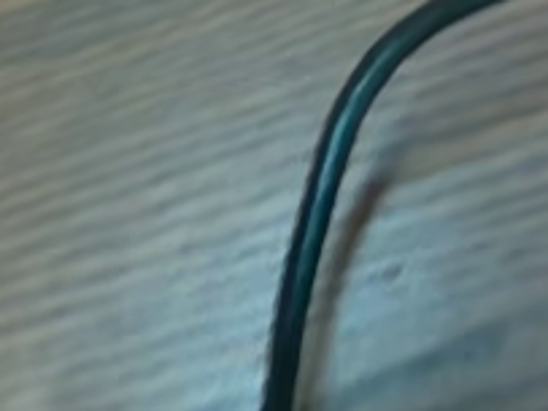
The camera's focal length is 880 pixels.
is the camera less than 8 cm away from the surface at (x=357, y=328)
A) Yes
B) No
B) No

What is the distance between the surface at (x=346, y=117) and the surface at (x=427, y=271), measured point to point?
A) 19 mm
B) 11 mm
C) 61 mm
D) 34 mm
D) 34 mm

